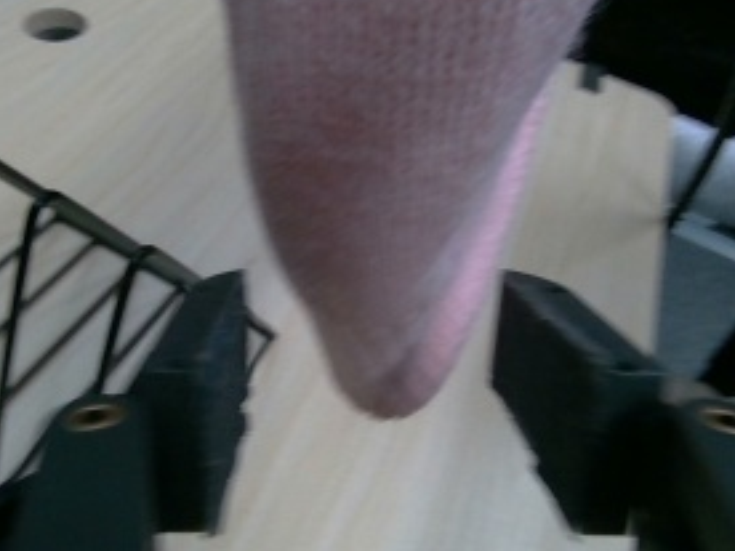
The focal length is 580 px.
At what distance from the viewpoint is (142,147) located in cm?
40.3

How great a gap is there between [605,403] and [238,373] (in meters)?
0.05

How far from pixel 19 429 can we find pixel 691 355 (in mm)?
1318

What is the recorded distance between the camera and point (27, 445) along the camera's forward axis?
10.67 inches

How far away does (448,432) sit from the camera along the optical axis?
12.92 inches

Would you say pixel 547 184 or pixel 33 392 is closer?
pixel 33 392

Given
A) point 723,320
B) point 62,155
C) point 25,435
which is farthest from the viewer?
point 723,320

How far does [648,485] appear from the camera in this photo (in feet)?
0.24

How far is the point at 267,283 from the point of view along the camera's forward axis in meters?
0.36

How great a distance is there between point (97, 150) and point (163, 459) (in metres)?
0.38

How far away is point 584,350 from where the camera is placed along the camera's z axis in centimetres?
7.7

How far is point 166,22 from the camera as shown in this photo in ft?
1.62

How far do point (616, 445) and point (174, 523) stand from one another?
2.27 inches

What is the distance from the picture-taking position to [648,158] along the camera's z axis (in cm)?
52.7

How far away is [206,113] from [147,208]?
10.7cm

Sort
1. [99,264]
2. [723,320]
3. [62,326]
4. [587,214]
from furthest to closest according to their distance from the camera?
[723,320], [587,214], [99,264], [62,326]

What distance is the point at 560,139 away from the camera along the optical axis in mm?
515

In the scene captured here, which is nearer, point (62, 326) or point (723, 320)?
point (62, 326)

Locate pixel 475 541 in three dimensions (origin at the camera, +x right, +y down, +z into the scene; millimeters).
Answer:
(54, 135, 297)

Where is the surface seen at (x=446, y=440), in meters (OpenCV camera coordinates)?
(0.043, 0.092, 0.325)

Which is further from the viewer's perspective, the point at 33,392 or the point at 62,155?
the point at 62,155

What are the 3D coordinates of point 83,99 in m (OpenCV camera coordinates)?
(-0.214, -0.132, 0.419)

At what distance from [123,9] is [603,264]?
0.45m
